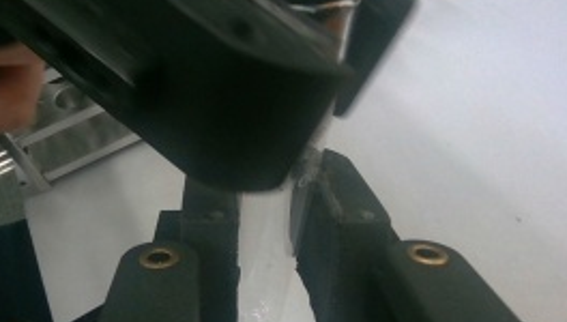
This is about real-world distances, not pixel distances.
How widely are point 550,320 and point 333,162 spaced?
0.150 meters

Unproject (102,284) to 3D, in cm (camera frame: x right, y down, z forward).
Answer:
(-8.9, 6.1, 21.8)

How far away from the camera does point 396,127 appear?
266 mm

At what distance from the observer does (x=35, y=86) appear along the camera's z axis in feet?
0.460

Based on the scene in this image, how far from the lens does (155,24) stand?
0.163ft

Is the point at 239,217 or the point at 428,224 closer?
the point at 239,217

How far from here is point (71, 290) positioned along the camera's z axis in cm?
21.6

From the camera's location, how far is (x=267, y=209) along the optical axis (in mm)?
85

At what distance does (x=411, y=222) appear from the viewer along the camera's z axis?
0.747 feet

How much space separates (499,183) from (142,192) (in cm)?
18.2

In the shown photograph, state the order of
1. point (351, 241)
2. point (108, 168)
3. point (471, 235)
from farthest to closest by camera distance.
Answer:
point (108, 168)
point (471, 235)
point (351, 241)

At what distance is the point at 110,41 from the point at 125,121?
0.036 ft

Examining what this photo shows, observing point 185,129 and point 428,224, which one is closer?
point 185,129

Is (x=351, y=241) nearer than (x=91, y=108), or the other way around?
(x=351, y=241)

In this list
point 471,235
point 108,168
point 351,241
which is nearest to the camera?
point 351,241

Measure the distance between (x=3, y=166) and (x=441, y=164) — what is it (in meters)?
1.187

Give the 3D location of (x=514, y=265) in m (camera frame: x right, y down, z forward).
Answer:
(0.099, 0.045, 0.211)

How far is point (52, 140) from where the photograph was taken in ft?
0.843

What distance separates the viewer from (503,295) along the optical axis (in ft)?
0.664

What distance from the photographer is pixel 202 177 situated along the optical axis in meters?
0.059

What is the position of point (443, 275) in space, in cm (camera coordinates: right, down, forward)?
(2.3, 1.7, 7.1)

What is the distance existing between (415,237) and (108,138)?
17.4 cm

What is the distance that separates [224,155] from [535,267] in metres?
0.197
